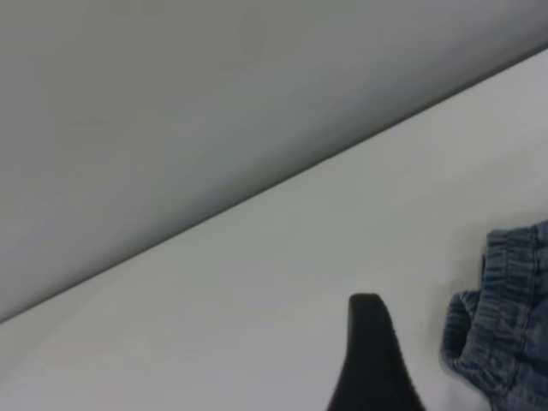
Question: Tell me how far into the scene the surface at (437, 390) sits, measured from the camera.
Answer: Around 39.3 centimetres.

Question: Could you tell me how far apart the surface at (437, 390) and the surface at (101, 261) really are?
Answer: Around 43.8 centimetres.

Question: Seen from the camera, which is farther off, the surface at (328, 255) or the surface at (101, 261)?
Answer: The surface at (101, 261).

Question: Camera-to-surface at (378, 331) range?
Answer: Around 10.5 centimetres.

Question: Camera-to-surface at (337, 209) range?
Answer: Around 52.2 centimetres.

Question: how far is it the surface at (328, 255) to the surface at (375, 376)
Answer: Around 40.8 centimetres.

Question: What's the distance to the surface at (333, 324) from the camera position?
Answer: Around 46.3 centimetres.

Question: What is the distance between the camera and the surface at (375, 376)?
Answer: Around 9.1 centimetres.

